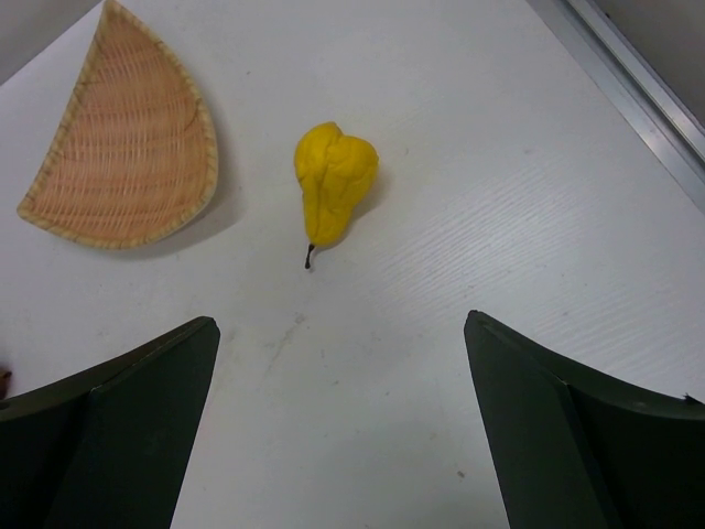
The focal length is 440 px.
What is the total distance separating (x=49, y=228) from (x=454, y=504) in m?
0.43

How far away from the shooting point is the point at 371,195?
35.1cm

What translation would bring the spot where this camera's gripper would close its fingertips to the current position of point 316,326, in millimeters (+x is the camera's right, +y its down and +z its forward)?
(-25, 27, 198)

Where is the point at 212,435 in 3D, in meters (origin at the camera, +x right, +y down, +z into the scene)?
(-0.119, 0.140, 0.361)

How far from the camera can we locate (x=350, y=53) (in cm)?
38.0

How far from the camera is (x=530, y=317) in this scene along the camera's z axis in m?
0.30

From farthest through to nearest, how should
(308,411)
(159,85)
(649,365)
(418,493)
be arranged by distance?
(159,85) > (308,411) > (418,493) > (649,365)

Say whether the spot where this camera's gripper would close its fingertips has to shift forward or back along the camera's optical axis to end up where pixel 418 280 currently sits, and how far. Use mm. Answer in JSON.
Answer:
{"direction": "forward", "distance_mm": 179}

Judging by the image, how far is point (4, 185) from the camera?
501mm

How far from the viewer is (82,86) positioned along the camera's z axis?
1.399 ft

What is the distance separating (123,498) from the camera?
89 mm

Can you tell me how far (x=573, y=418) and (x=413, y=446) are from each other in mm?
257

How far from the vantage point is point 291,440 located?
0.34 meters

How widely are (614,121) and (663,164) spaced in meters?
0.04

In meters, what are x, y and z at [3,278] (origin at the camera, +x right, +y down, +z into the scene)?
(-0.389, 0.011, 0.475)

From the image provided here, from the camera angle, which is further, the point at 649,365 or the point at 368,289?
the point at 368,289

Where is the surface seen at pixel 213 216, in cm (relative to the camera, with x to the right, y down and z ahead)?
(-13.0, -4.8, 39.8)

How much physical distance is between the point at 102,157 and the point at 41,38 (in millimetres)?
236

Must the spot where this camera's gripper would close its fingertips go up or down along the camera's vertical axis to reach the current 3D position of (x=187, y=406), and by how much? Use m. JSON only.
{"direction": "down", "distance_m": 0.020}

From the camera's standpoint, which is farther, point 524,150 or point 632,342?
point 524,150

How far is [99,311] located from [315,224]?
9.82 inches

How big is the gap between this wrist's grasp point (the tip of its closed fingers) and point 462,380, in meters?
0.19

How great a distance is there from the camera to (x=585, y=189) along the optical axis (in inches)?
11.86

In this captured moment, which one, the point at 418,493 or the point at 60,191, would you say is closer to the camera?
the point at 418,493

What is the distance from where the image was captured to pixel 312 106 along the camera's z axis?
383 millimetres

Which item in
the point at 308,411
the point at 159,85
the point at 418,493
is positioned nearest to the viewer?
the point at 418,493

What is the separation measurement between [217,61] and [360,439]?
37.8cm
